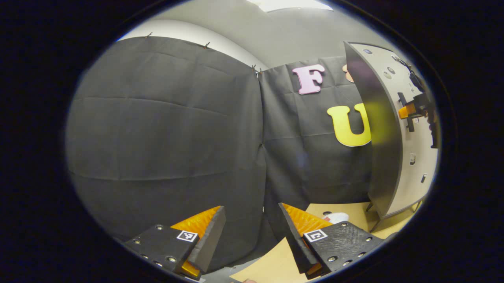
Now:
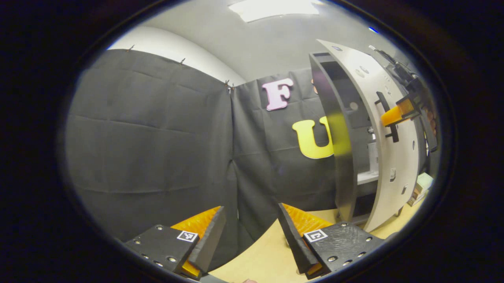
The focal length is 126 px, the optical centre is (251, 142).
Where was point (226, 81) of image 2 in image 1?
[253, 66]
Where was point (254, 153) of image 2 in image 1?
[286, 138]
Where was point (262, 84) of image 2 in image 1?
[292, 69]
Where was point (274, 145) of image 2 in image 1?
[308, 130]
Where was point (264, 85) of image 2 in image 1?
[294, 70]
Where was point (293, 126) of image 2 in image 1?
[328, 111]
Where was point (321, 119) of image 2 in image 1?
[356, 106]
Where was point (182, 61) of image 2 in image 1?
[207, 45]
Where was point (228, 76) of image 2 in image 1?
[253, 62]
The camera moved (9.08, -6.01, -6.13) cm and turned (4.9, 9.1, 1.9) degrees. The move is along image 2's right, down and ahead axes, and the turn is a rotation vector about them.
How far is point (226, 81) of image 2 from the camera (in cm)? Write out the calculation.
Same point in image 1: (253, 66)
Lens distortion: too large to triangulate
Depth: about 131.3 cm
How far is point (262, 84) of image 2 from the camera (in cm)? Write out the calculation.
Same point in image 1: (292, 69)
Lens distortion: too large to triangulate
Depth: about 111.1 cm
